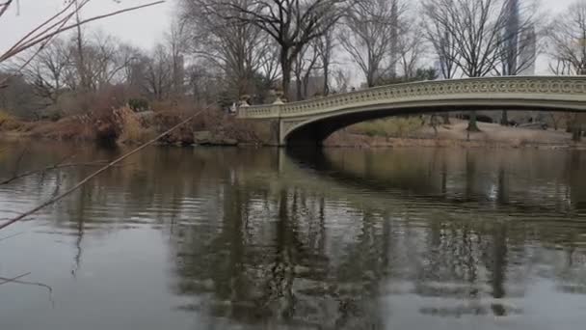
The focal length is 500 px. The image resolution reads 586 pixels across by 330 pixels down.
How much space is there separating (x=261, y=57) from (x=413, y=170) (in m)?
27.1

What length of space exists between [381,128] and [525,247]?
3095cm

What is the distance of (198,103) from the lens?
30672 mm

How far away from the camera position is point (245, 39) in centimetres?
3628

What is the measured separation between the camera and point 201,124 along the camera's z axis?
30.2 m

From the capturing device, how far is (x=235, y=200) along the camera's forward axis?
9.34 metres

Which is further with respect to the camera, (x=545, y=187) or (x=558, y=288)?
(x=545, y=187)

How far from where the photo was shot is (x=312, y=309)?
3977 mm

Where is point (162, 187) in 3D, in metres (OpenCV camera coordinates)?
(-2.80, 0.49, 10.72)

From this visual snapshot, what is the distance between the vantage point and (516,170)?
17672 mm

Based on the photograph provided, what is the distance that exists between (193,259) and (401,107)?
1744 cm

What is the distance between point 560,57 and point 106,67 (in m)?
41.1

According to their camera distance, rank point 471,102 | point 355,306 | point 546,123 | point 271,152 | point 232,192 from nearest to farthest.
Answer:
point 355,306
point 232,192
point 471,102
point 271,152
point 546,123

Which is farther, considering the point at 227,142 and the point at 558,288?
the point at 227,142

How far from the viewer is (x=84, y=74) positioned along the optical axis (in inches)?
1528

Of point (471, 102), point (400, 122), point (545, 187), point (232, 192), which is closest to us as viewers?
point (232, 192)

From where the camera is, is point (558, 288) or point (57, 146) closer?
point (558, 288)

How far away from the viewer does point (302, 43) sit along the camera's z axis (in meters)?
29.4

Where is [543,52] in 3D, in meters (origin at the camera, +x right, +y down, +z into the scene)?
(22.18, -9.96, 44.38)

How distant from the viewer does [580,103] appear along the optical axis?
15.8 meters

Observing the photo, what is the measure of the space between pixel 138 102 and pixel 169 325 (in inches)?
1290

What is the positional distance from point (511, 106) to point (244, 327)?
676 inches

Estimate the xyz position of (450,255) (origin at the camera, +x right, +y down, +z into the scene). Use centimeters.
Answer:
(181, 104, 575)
